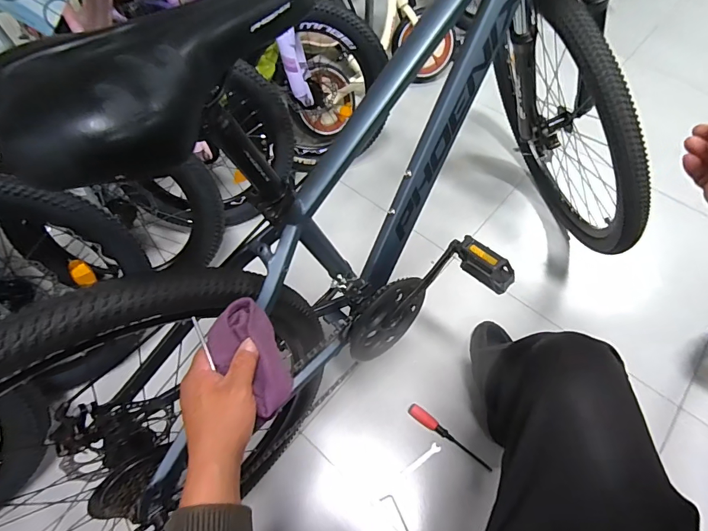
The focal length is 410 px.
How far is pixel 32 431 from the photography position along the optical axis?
2.474ft

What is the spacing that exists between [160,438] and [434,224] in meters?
0.903

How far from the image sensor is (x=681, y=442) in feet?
3.011

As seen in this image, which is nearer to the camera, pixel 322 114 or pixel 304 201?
pixel 304 201

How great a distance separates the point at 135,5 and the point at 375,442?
0.991 metres

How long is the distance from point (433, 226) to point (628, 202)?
0.547 m

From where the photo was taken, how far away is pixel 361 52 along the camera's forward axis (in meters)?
1.011

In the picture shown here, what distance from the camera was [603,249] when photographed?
933 millimetres

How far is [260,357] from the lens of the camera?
426mm

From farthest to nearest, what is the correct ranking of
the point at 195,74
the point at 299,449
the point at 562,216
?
the point at 562,216
the point at 299,449
the point at 195,74

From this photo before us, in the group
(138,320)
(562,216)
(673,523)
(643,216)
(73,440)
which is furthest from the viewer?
(562,216)

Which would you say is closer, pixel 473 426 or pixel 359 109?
pixel 359 109

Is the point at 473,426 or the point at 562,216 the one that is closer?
the point at 473,426

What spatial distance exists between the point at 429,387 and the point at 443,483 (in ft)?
0.623

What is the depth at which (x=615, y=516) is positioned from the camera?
1.380 ft

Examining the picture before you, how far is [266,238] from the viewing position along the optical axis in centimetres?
50.1

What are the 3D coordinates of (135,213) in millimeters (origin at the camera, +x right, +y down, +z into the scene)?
(-485, -115, 893)

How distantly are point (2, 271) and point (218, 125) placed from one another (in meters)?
0.649

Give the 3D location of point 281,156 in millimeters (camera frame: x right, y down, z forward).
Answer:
(-191, -287, 1059)

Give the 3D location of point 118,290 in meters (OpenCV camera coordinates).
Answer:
(-0.212, 0.022, 0.364)

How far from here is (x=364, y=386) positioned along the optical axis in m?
0.916

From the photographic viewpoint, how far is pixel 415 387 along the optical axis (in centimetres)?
91.8

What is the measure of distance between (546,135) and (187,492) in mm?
895
